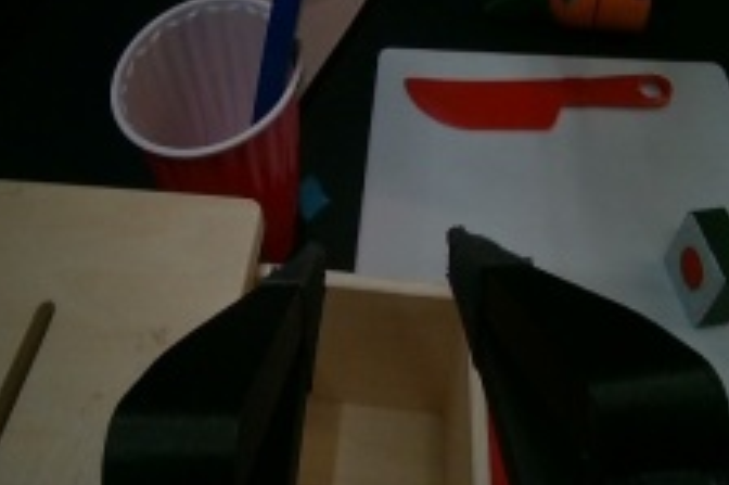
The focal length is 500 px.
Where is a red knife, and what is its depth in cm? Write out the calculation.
Pixel: (463, 105)
Endpoints: (418, 105), (669, 100)
Size in the image = √((669 − 418)² + (105 − 100)²) = 251 px
Actual size ≈ 17.7 cm
Depth = focal length × actual size ÷ size in the image = 500 × 17.7 ÷ 251 = 35.3 cm
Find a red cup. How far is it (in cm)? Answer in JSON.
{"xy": [183, 89], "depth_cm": 28.6}
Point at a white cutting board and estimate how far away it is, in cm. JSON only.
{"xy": [597, 200], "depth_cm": 31.7}
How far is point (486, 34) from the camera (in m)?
0.407
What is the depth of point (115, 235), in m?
0.192
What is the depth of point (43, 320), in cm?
17.6
